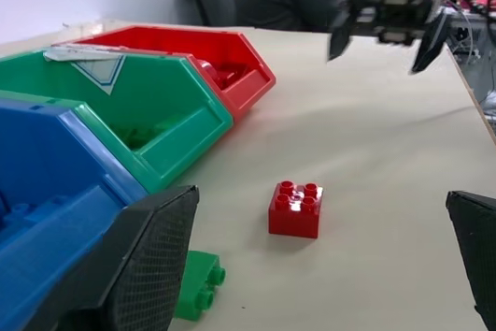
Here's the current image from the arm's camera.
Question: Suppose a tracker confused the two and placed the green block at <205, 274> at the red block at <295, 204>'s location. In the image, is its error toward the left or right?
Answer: Right

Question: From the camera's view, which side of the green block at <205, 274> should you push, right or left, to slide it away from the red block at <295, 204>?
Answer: Right

